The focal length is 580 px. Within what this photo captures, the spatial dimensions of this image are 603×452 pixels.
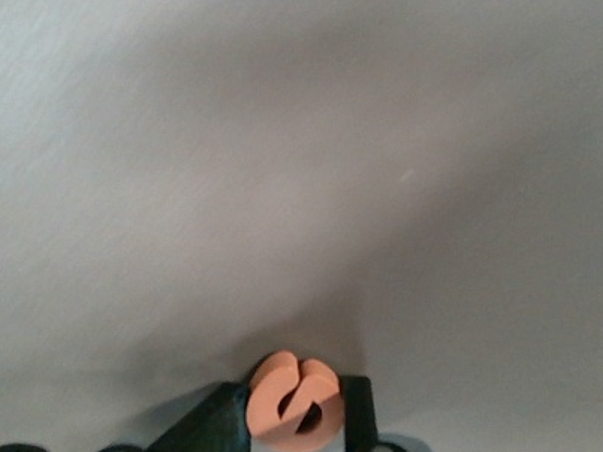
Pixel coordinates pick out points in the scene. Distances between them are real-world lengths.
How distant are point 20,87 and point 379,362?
0.372ft

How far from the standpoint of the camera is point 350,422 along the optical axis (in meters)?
0.13

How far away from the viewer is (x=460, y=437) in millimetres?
170

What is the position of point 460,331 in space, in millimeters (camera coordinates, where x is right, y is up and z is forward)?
(44, -29, 159)

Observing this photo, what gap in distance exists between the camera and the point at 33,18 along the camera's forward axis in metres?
0.13

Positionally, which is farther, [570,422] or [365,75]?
[570,422]

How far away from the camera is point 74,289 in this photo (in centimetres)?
14.9

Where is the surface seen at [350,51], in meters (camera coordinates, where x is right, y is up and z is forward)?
(0.012, 0.041, 0.135)

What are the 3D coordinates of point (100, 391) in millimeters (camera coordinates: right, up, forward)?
(-53, -44, 158)

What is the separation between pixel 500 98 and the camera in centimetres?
14.0

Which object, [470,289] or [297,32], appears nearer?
[297,32]

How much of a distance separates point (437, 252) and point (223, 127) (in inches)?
2.50

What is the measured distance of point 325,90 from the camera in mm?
137

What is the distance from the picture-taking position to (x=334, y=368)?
160mm

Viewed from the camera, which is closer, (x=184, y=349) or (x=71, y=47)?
(x=71, y=47)

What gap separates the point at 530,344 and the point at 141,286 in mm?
107

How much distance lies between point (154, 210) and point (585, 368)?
0.13 meters

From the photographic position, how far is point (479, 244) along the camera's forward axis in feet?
0.50

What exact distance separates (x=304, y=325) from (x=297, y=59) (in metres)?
0.07

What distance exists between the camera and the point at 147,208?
14.4 centimetres

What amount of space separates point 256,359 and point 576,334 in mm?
90
